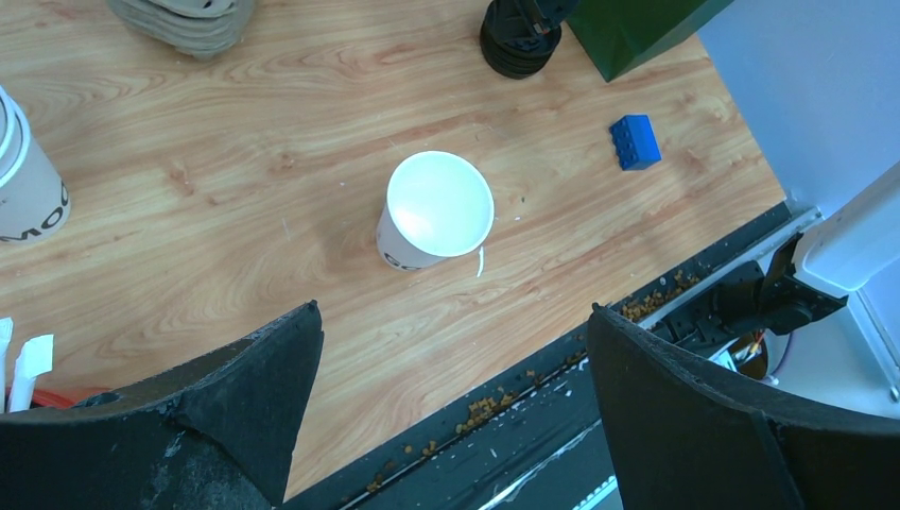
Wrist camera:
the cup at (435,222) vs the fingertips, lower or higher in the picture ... Higher.
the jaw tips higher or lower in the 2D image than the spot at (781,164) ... Lower.
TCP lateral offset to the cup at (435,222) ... Left 0.017 m.
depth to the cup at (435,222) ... 0.358 m.
